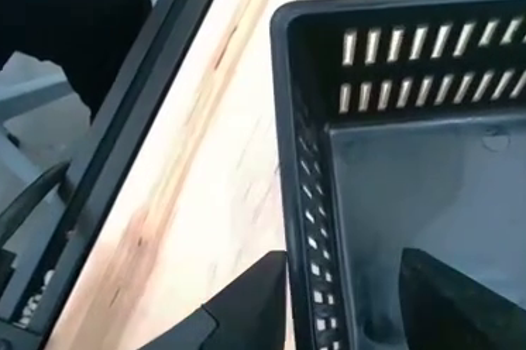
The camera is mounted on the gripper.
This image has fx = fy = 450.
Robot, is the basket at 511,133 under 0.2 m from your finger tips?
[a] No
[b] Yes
[b] Yes
